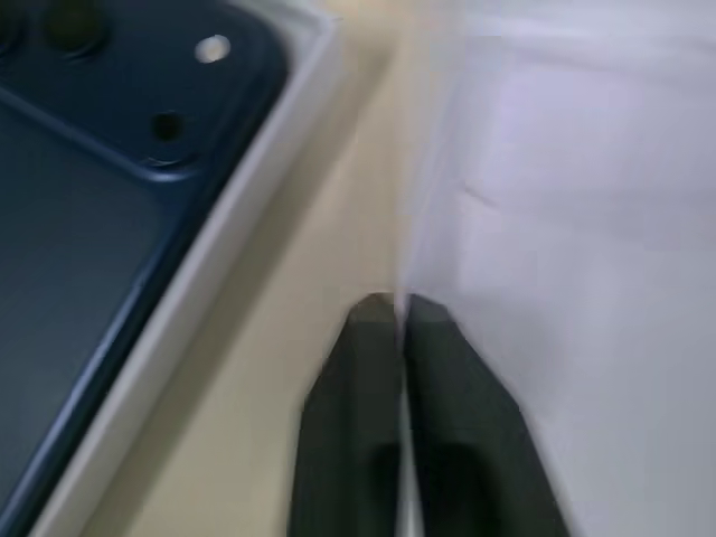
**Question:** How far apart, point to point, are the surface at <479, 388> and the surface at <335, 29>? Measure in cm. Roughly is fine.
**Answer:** 9 centimetres

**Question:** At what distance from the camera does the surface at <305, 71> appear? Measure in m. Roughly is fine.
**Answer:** 0.10 metres

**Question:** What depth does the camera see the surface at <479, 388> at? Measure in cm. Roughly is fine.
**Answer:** 7 centimetres

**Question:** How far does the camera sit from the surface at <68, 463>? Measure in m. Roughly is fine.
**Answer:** 0.09 metres

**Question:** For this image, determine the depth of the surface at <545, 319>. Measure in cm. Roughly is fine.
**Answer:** 10 centimetres

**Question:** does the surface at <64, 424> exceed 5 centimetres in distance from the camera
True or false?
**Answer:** true

